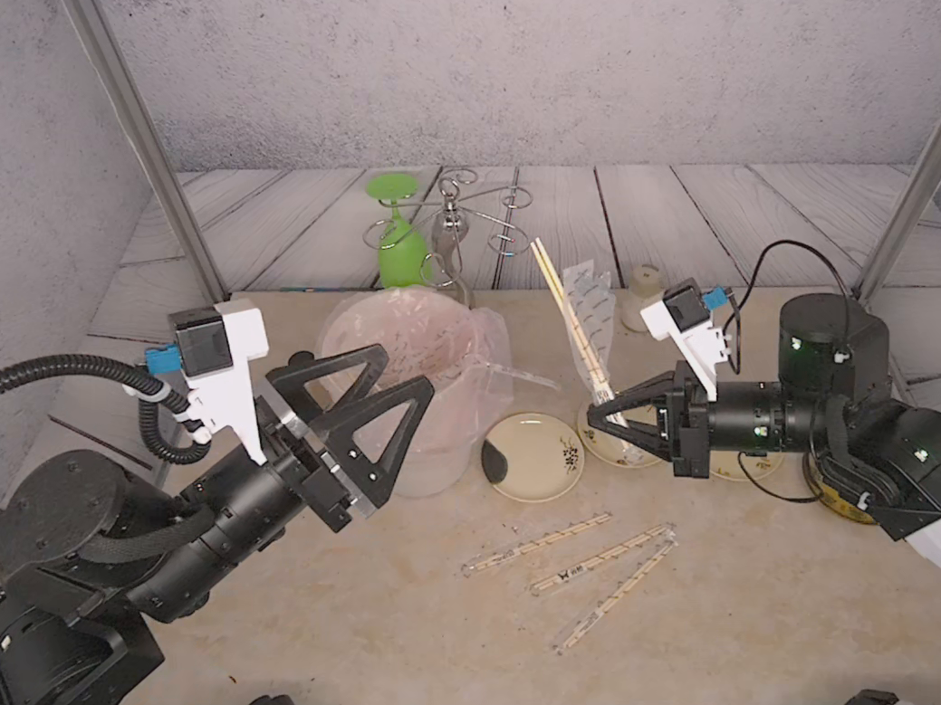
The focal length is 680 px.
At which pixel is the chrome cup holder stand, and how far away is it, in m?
(453, 210), 0.926 m
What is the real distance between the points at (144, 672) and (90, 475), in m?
0.134
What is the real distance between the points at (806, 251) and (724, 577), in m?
0.592
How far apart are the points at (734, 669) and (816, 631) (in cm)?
12.4
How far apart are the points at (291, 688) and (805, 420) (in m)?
0.666
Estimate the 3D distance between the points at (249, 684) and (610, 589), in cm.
45.6
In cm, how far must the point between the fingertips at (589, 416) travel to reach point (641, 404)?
5.3
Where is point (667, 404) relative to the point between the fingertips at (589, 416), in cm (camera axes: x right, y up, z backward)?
5.6, 1.4, 4.7
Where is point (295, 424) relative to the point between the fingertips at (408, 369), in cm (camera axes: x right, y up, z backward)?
-6.0, -3.1, 4.7
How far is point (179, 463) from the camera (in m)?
0.402
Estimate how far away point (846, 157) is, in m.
1.070
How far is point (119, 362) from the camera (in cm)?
35.1
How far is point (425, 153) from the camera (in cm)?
106.9
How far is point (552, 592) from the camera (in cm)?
88.3
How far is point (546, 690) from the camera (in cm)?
81.0
